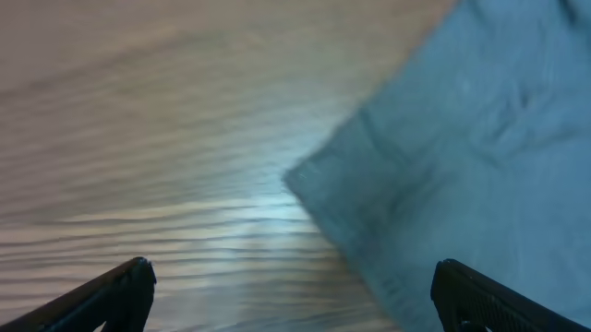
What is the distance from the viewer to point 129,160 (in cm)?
19.5

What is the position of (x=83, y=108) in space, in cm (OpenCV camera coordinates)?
(-14.3, -3.9, 20.4)

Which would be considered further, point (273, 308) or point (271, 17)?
point (271, 17)

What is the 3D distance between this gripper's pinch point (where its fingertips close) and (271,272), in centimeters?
8.9

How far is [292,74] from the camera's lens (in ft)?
0.645

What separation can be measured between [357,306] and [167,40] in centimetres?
21.3

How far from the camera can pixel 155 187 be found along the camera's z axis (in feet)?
0.626

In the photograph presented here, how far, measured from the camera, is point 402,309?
0.555 ft

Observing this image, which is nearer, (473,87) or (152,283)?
(152,283)

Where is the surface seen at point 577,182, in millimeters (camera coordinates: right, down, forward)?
(164, 10, 171)

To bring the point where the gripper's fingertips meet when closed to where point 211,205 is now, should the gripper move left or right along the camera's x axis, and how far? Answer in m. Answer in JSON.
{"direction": "left", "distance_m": 0.051}

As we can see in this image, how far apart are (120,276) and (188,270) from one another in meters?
0.111

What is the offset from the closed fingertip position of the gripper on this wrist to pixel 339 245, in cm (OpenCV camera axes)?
(2.8, 1.3, 8.2)

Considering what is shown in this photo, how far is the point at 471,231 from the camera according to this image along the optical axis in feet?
0.567

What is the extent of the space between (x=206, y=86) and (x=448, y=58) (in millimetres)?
156

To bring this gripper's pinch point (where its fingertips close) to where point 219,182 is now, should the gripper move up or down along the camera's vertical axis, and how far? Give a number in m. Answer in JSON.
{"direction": "up", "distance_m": 0.024}

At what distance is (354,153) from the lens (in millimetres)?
185

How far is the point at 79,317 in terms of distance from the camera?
0.063 metres

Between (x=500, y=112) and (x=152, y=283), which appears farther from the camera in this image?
(x=500, y=112)

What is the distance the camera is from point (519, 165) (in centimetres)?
17.6

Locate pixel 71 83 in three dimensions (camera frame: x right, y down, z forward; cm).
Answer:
(-15.5, -5.7, 20.7)

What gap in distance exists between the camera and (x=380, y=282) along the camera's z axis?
0.172m

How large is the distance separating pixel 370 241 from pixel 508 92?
124 millimetres

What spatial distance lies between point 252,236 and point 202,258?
33mm

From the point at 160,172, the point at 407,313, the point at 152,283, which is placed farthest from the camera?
the point at 160,172

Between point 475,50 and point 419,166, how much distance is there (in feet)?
0.267

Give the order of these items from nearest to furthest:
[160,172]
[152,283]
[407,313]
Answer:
[152,283], [407,313], [160,172]
